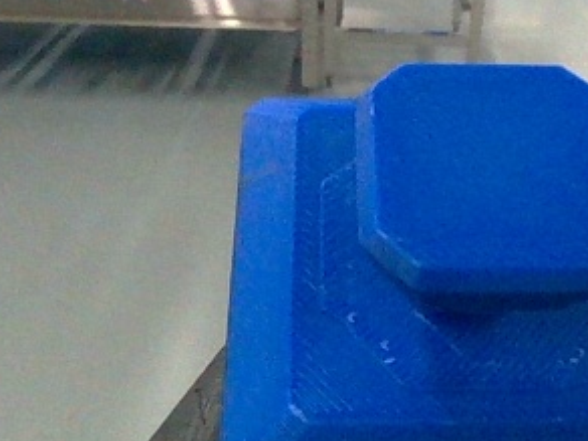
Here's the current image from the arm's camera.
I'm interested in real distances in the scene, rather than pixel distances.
A straight line from the spot at (403, 333) to the spot at (506, 69) would be 2.7 centimeters long.
Relative to the camera, the spot at (454, 409) sits at a depth of 6.4 centimeters.
From the look of it, the spot at (403, 333) is 6.7 centimeters from the camera.
From where the picture was taken, the spot at (208, 433) is about 7.3 centimeters away.
distance from the spot at (208, 433) to the spot at (454, 409) is roughly 2.2 centimeters
The spot at (476, 278) lies at roughly 6.1 centimeters from the camera.
Between the spot at (476, 278) and the spot at (578, 369), the distance is 1.3 centimeters.
The camera's distance to the spot at (564, 373) comes out to 6.5 centimeters.
